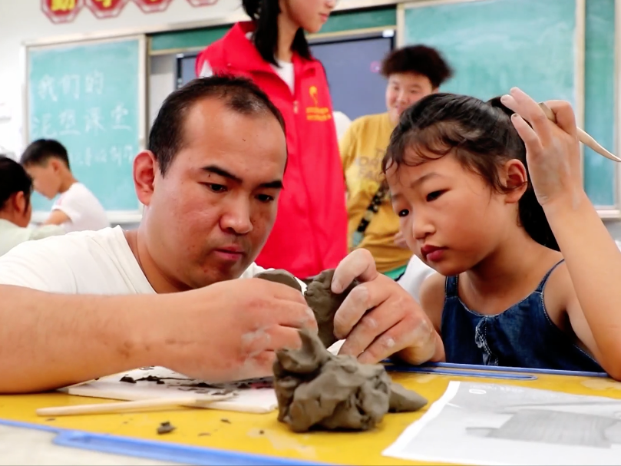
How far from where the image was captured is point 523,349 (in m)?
1.32

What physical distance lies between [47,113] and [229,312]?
5.01 metres

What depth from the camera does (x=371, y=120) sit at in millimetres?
2776

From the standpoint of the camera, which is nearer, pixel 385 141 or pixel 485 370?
pixel 485 370

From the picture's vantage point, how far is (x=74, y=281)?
1.12 meters

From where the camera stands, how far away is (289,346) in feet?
2.70

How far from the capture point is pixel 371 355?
99cm

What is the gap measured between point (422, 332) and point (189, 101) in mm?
589

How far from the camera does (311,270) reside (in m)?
1.97

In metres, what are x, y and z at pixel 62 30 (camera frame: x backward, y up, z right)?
(-5.20, 1.64, -2.00)

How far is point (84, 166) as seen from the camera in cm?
513

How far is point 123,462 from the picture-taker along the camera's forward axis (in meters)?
0.52

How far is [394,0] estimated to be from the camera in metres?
4.13

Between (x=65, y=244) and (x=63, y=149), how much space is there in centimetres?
313

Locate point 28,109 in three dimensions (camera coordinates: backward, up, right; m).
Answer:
(-5.31, 1.02, -2.33)

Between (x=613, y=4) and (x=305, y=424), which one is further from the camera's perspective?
(x=613, y=4)

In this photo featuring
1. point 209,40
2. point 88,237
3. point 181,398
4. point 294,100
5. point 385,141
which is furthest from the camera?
point 209,40

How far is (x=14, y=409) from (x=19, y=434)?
0.46 feet

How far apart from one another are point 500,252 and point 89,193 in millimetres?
3033

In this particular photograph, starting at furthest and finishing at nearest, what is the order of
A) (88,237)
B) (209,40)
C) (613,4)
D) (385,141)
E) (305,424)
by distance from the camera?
1. (209,40)
2. (613,4)
3. (385,141)
4. (88,237)
5. (305,424)

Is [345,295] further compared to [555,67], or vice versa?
[555,67]

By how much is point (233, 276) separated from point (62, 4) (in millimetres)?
4822

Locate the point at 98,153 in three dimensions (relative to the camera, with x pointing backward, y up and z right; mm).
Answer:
(-5081, 623, -1670)
